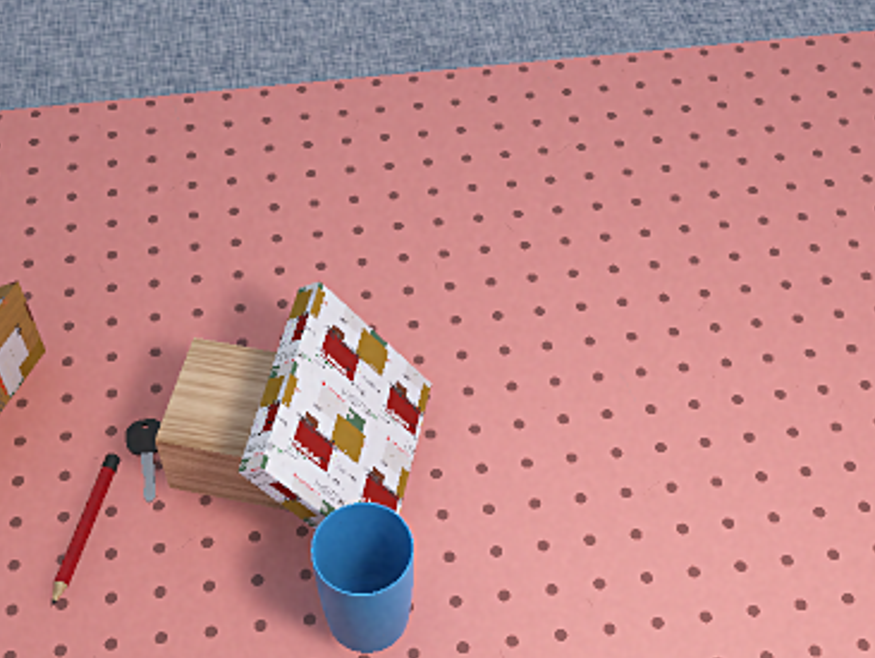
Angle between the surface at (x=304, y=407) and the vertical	37 deg
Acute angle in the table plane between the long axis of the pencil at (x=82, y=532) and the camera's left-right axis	77 deg
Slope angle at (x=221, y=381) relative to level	0 deg
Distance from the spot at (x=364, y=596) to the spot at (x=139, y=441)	9 inches
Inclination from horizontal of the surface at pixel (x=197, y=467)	90 deg
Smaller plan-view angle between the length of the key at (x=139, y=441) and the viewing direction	11 deg
